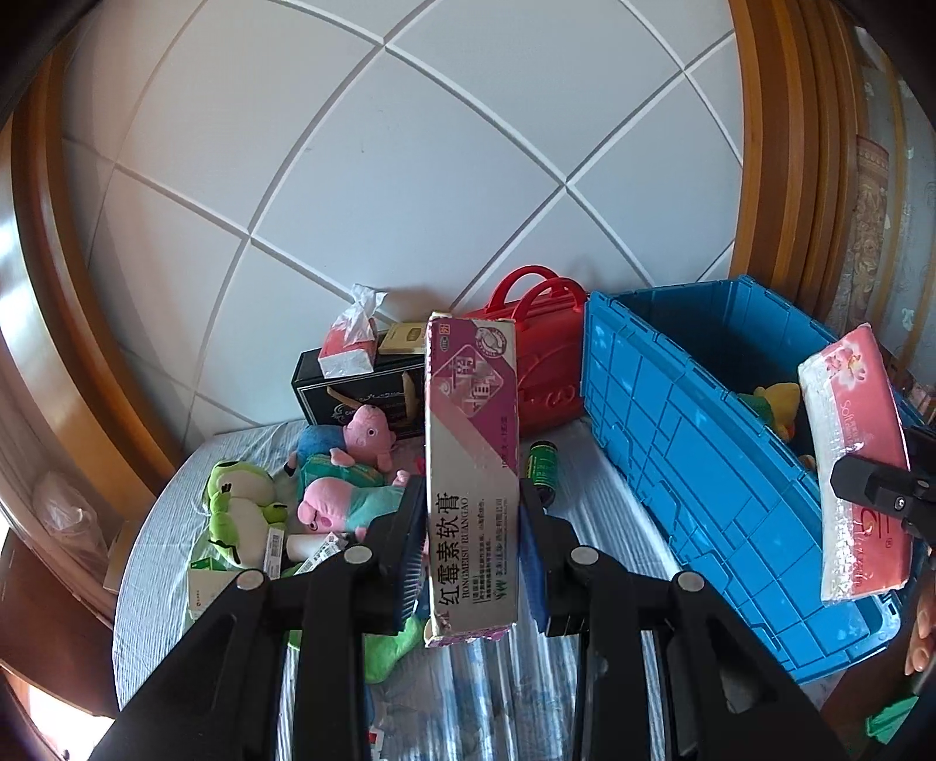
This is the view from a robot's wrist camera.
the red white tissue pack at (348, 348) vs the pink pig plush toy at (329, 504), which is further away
the red white tissue pack

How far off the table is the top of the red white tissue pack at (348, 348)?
0.268 metres

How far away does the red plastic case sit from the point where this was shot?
0.569 metres

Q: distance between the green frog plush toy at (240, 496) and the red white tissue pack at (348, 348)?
0.318 metres

